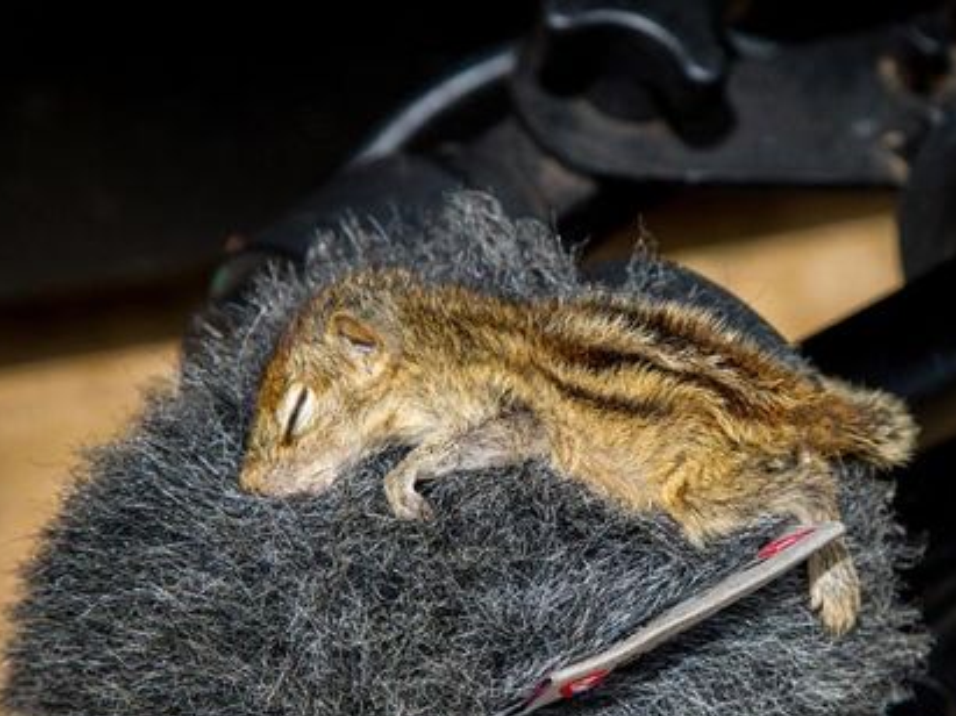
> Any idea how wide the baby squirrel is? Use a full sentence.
The real-world width of the baby squirrel is close to 0.020 m.
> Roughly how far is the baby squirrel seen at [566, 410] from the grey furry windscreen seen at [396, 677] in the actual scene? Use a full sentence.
The baby squirrel seen at [566, 410] and the grey furry windscreen seen at [396, 677] sit about 0.043 m from each other.
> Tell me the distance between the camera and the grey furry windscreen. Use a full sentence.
By my estimate, the grey furry windscreen is 0.362 m from the camera.
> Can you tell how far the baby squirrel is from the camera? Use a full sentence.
The z-distance from the camera to the baby squirrel is 0.387 m.
